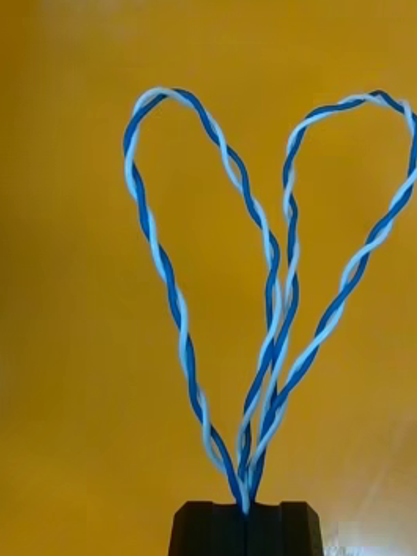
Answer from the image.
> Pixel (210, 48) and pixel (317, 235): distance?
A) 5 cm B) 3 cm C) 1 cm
A
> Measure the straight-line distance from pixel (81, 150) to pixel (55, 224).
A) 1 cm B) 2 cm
B
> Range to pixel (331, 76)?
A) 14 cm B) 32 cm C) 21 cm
A
